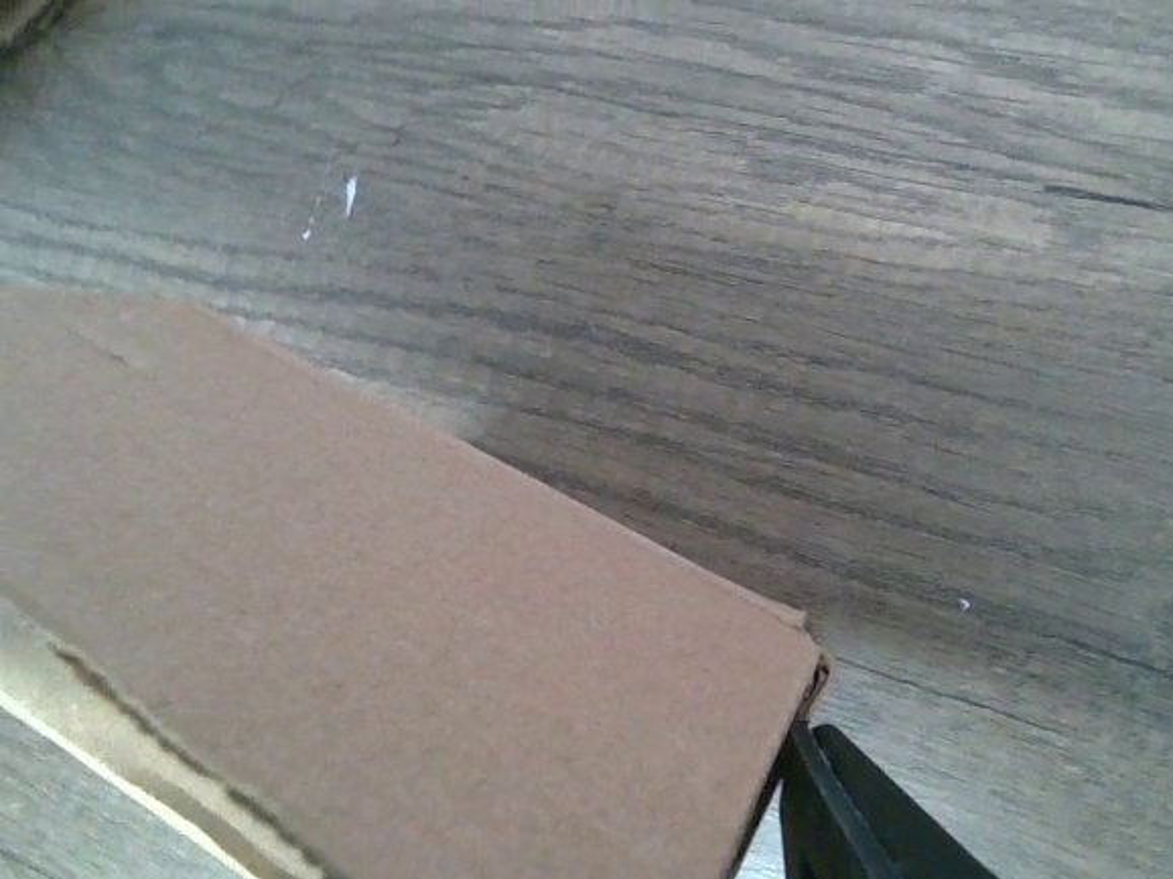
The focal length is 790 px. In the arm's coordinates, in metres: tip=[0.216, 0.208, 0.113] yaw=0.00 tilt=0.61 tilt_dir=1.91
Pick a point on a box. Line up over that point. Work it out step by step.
Box: at (386, 612)
Going straight down, the gripper lands at: (658, 773)
Gap right in the image ≈ -0.023 m
Gap up in the image ≈ 0.019 m
Image right, in the arm's axes = (cos(yaw), sin(yaw)) = (cos(0.00), sin(0.00)) = (1.000, 0.000)
Image up, in the arm's axes = (-sin(yaw), cos(yaw)) = (0.000, 1.000)
Move = gap right * image right + gap up * image up = -0.023 * (1.000, 0.000) + 0.019 * (0.000, 1.000) = (-0.023, 0.019) m
Target = tip + move = (0.216, 0.208) + (-0.023, 0.019) = (0.193, 0.227) m
Distance to move = sqrt((-0.023)^2 + 0.019^2) = 0.030 m
Lined up already (within 0.02 m)? 0.030 >= 0.02, so no
